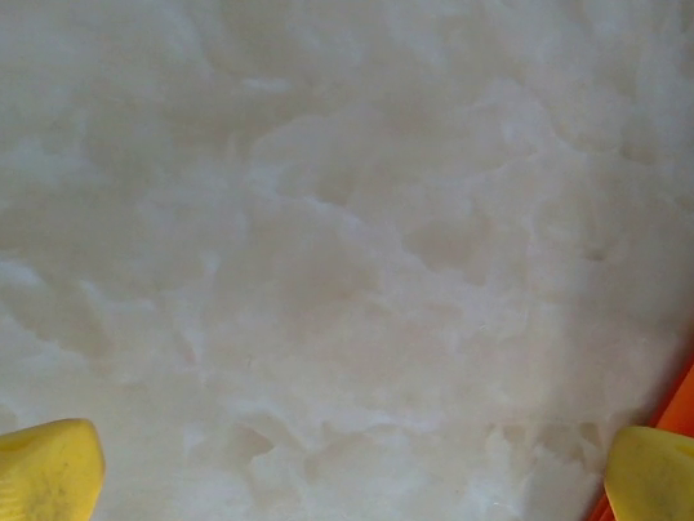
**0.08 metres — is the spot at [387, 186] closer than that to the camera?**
no

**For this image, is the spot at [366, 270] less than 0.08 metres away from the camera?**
no

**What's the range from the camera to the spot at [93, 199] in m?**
0.138 metres or so.

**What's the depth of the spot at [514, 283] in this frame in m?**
I'd say 0.185 metres.

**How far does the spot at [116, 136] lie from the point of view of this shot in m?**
It's roughly 0.140 metres from the lens.

